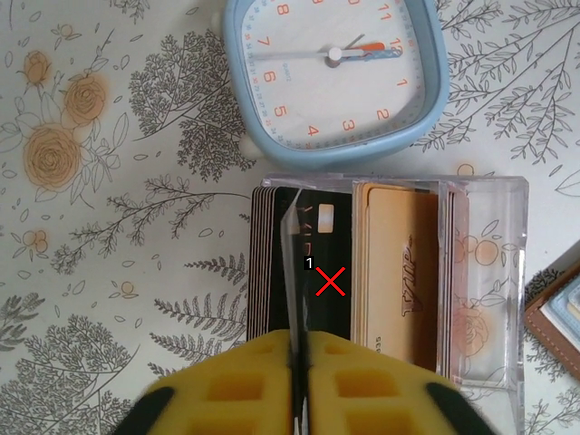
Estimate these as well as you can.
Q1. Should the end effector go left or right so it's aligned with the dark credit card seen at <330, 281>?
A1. right

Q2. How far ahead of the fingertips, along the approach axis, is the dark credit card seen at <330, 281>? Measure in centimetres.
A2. about 4.0cm

